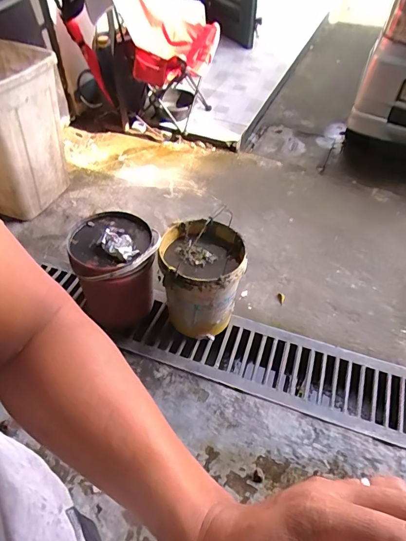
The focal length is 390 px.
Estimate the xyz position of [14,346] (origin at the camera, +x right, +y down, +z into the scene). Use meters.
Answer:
(-0.146, 0.059, 0.301)

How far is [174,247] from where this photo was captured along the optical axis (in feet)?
4.721

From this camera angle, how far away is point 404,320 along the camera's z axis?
1.664m

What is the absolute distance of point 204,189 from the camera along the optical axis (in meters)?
2.381

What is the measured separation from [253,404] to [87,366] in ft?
3.854

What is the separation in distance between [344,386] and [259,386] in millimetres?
358

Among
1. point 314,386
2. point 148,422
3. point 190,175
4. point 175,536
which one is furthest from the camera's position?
point 190,175

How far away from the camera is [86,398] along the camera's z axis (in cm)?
29.3

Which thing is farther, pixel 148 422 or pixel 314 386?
pixel 314 386

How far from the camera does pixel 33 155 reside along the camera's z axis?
196.0 centimetres

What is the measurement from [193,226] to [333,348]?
2.411 ft

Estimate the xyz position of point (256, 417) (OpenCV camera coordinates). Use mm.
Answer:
(186, 508, 1339)

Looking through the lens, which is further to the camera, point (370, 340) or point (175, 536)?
point (370, 340)

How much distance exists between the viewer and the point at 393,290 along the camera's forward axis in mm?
1773

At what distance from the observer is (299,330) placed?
1.578m

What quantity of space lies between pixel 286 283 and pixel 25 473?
1501 mm

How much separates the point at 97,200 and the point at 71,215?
7.42 inches

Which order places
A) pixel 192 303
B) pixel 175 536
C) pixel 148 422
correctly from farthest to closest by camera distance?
1. pixel 192 303
2. pixel 148 422
3. pixel 175 536

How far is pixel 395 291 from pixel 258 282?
2.028 feet

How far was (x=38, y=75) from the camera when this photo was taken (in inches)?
70.91

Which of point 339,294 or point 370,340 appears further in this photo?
point 339,294

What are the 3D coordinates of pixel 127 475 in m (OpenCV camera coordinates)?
(-0.052, 0.142, 0.268)

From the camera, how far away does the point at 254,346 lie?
5.448ft
